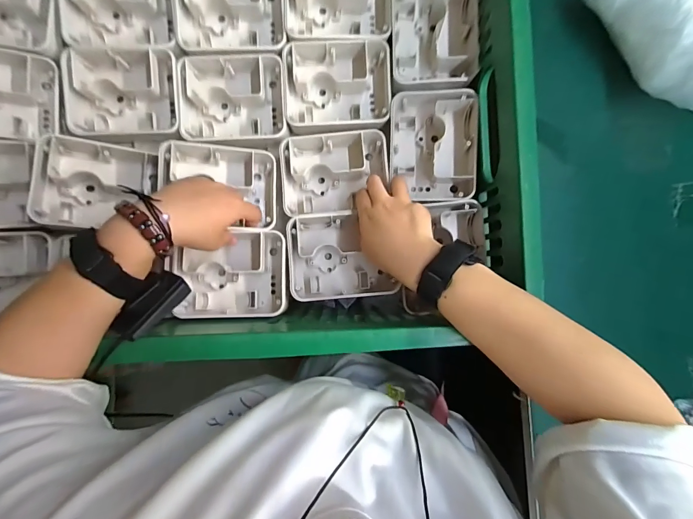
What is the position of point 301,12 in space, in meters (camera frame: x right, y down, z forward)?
(-0.056, -0.311, 0.445)

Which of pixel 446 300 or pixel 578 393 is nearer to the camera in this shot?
pixel 578 393

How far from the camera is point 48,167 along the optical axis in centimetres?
37.7

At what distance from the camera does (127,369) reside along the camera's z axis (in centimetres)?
102.9

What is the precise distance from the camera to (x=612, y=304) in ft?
1.404

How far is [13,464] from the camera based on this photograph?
18.7cm

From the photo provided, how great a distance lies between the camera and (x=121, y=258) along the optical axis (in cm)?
28.8

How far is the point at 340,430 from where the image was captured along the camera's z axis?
0.801 ft

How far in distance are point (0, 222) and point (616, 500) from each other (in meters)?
0.616

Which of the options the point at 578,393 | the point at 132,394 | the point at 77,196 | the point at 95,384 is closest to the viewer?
the point at 578,393

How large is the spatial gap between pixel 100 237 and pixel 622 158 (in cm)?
54.5

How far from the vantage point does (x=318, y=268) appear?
436 millimetres

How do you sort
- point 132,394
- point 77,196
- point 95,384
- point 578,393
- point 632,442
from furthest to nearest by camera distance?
point 132,394
point 77,196
point 95,384
point 578,393
point 632,442

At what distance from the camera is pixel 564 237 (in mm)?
437

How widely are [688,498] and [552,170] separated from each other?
13.59 inches

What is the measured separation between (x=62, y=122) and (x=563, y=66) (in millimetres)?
594

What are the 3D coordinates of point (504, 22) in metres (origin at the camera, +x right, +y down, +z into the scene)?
(0.161, -0.242, 0.362)

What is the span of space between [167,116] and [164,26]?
110 millimetres

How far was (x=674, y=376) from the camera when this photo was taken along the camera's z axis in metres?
0.411

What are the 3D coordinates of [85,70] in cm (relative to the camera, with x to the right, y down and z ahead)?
(-31.8, -23.0, 43.0)

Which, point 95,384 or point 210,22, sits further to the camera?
point 210,22

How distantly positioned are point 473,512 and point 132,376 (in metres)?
1.105

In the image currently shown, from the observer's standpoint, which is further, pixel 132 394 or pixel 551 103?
pixel 132 394
